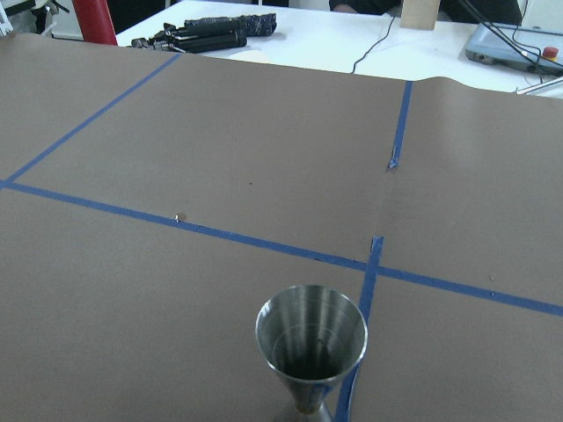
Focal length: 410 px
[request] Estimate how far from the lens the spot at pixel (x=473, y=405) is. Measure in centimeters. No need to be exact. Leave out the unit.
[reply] 27
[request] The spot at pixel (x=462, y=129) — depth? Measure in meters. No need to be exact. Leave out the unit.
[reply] 0.53
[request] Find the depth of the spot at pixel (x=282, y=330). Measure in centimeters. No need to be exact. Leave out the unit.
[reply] 20
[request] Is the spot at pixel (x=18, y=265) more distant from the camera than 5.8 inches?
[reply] Yes.
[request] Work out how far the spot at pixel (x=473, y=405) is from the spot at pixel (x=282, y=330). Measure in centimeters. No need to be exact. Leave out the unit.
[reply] 16
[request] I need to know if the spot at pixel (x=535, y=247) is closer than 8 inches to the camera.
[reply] No.
